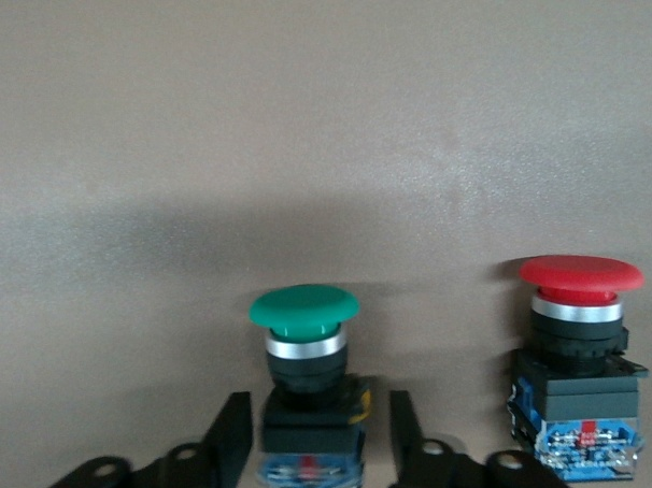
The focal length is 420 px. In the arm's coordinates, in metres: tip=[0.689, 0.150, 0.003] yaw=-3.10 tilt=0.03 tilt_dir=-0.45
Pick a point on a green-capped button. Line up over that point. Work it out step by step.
Green-capped button: pixel (305, 306)
Where the gripper would land: (319, 411)
Gap right in the picture: about -0.002 m
Gap up in the picture: about 0.045 m
Picture right, in the arm's axes = (cos(yaw), sin(yaw)) = (cos(-3.10), sin(-3.10)) = (-0.999, -0.042)
Picture up, in the arm's axes = (-sin(yaw), cos(yaw)) = (0.042, -0.999)
Move = gap right * picture right + gap up * picture up = -0.002 * (-0.999, -0.042) + 0.045 * (0.042, -0.999) = (0.004, -0.045) m
New position = tip + move = (0.689, 0.150) + (0.004, -0.045) = (0.693, 0.105) m
Distance to move = sqrt(0.004^2 + (-0.045)^2) = 0.045 m
Already lined up (within 0.02 m)? 0.045 >= 0.02, so no
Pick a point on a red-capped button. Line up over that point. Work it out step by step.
Red-capped button: pixel (581, 273)
Where the gripper would land: (319, 411)
Gap right in the picture: about 0.090 m
Gap up in the picture: about 0.056 m
Picture right, in the arm's axes = (cos(yaw), sin(yaw)) = (cos(-3.10), sin(-3.10)) = (-0.999, -0.042)
Picture up, in the arm's axes = (-sin(yaw), cos(yaw)) = (0.042, -0.999)
Move = gap right * picture right + gap up * picture up = 0.090 * (-0.999, -0.042) + 0.056 * (0.042, -0.999) = (-0.088, -0.060) m
New position = tip + move = (0.689, 0.150) + (-0.088, -0.060) = (0.601, 0.090) m
Distance to move = sqrt((-0.088)^2 + (-0.060)^2) = 0.107 m
Already lined up (within 0.02 m)? 0.107 >= 0.02, so no
